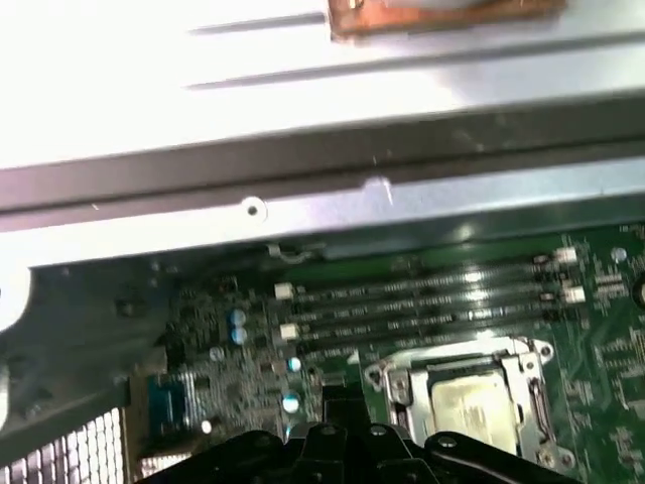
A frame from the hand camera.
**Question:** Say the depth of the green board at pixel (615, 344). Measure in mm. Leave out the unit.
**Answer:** 216

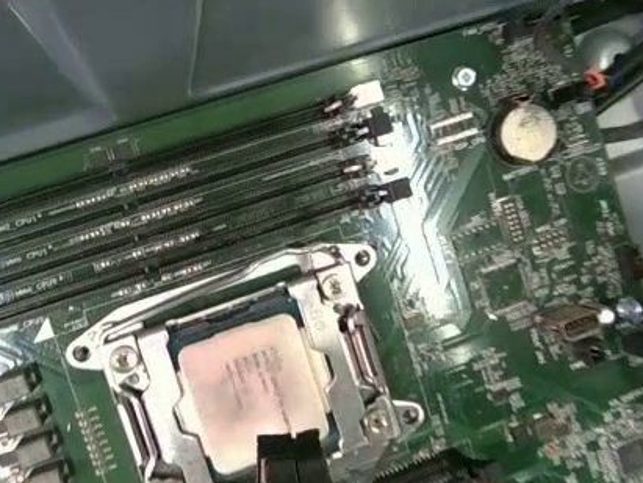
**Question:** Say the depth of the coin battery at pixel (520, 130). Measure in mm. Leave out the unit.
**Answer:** 212

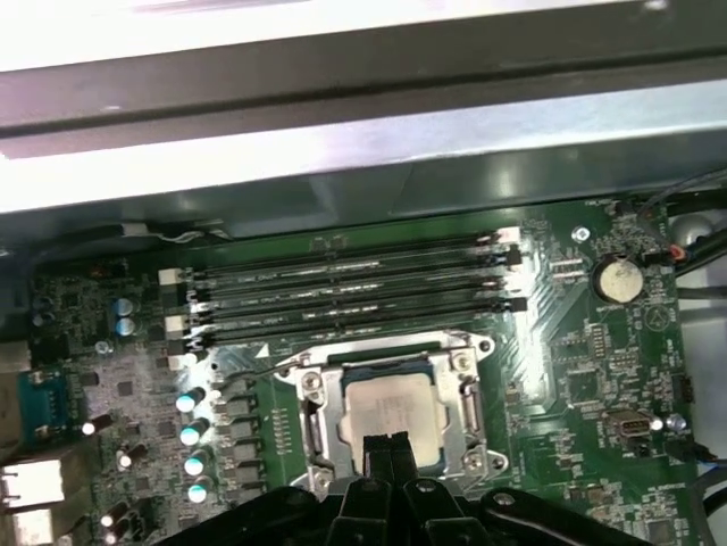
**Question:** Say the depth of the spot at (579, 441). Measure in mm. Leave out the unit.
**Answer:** 213

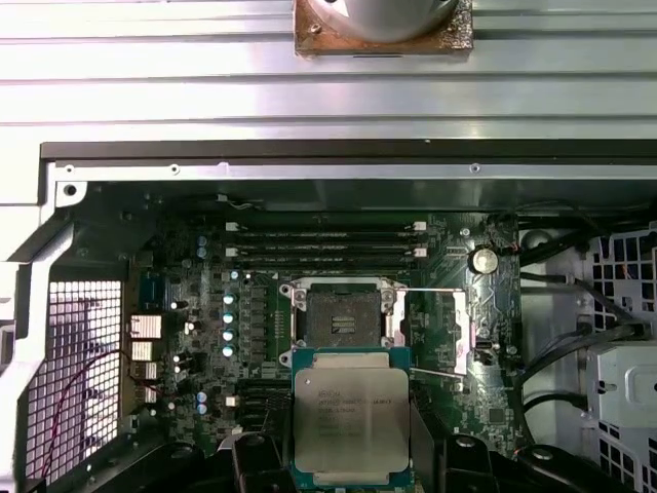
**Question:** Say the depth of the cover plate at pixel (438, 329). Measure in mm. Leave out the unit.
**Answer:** 326

